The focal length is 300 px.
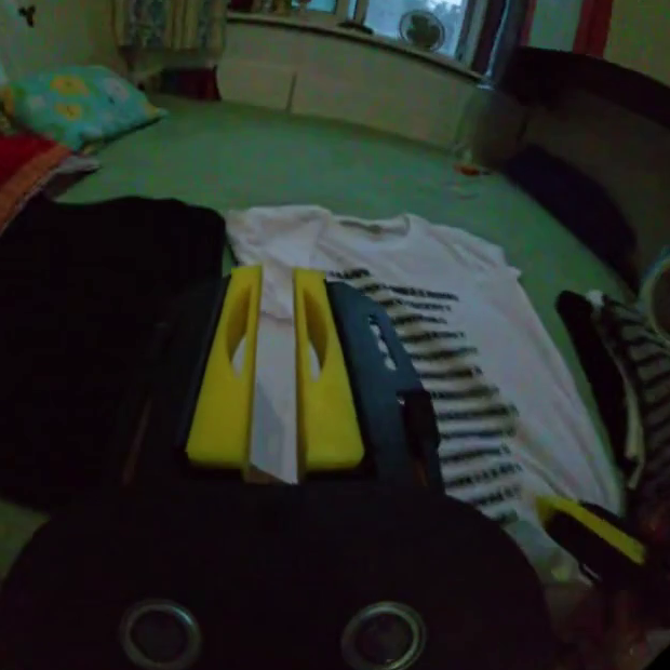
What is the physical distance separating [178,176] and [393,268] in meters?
0.684

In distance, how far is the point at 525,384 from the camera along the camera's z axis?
55.5 cm

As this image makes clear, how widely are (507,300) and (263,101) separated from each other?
1.891 meters

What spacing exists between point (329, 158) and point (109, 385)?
1153 millimetres

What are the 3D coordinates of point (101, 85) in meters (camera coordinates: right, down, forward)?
(-0.948, -1.029, 0.723)

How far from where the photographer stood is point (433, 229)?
32.33 inches

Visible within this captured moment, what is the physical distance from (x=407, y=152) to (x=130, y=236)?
1.581m

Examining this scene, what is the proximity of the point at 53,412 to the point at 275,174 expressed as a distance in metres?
0.902

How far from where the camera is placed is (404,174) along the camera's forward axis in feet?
3.934

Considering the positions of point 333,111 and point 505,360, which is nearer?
point 505,360

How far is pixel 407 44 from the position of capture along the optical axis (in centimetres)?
147.1

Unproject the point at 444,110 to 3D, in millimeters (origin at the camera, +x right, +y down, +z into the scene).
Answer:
(862, -1544, 1746)

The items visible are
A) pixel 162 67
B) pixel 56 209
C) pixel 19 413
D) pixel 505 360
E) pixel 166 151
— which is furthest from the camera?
pixel 162 67

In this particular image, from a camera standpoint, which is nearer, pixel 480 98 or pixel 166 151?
pixel 166 151

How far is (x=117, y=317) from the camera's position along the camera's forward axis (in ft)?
1.114

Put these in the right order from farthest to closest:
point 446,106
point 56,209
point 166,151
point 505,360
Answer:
1. point 446,106
2. point 166,151
3. point 505,360
4. point 56,209

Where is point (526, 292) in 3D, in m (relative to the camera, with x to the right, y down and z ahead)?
(0.555, -0.103, 0.789)

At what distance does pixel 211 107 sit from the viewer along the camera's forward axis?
135.2 centimetres

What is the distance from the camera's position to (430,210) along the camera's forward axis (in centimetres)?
100.0

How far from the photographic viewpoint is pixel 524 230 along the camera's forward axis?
1.139m

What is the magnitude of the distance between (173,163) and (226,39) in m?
1.345

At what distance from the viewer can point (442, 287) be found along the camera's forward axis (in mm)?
688
